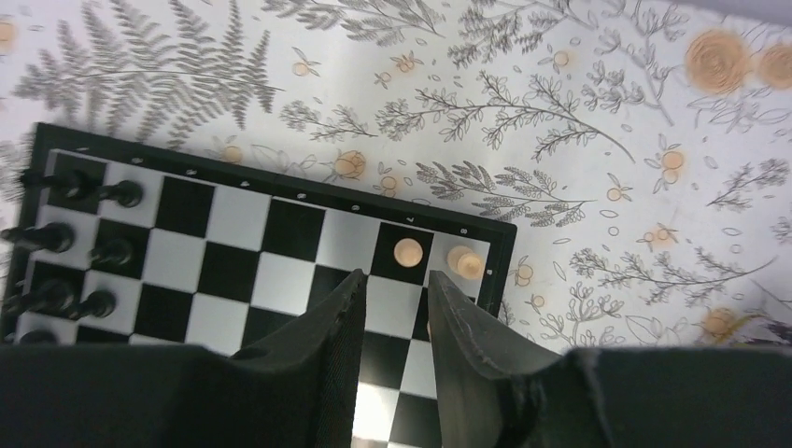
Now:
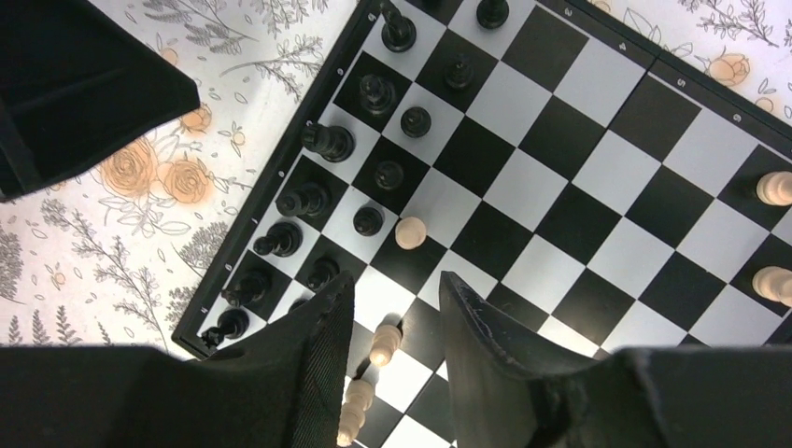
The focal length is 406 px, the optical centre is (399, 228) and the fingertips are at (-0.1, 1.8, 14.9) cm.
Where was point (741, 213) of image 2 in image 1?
[393, 279]
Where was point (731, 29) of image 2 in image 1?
[337, 134]
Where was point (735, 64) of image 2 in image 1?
[352, 159]
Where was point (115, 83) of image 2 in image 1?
out of view
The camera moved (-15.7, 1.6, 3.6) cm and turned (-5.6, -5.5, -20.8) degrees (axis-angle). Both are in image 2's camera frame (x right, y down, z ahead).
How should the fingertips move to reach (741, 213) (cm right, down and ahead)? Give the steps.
In image 1: (393, 279)
Lens distortion: small
Corrected for the turn = (393, 279) rotated by (5.6, 5.5, 20.8) degrees = (421, 242)
Shift in x = 421 - 741 = -320 px
Pixels from centre = 421 - 399 = 22 px
Depth = (focal length * move right - pixels from centre * move ahead) / shift = (406 * (-15.7) - 22 * 3.6) / (-320) = (-6374.2 - 79.2) / (-320) = -6453.4 / (-320) = 20.2 cm
Right of the camera ≈ 17.3 cm
Down from the camera ≈ -0.8 cm
Offset = (right, down, depth) - fingertips = (17.3, -0.8, 20.2) - (-0.1, 1.8, 14.9) = (17.4, -2.6, 5.3) cm
Between the fingers? no
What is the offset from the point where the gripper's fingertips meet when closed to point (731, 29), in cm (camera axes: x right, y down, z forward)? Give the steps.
In image 1: (337, 134)
Lens distortion: small
Corrected for the turn = (337, 134) rotated by (5.6, 5.5, 20.8) degrees = (420, 83)
Shift in x = 420 - 731 = -311 px
Pixels from centre = 420 - 399 = 21 px
Depth = (focal length * move right - pixels from centre * move ahead) / shift = (406 * (-15.7) - 21 * 3.6) / (-311) = (-6374.2 - 75.6) / (-311) = -6449.8 / (-311) = 20.7 cm
Right of the camera ≈ 17.2 cm
Down from the camera ≈ -10.3 cm
Offset = (right, down, depth) - fingertips = (17.2, -10.3, 20.7) - (-0.1, 1.8, 14.9) = (17.3, -12.1, 5.8) cm
Between the fingers? no
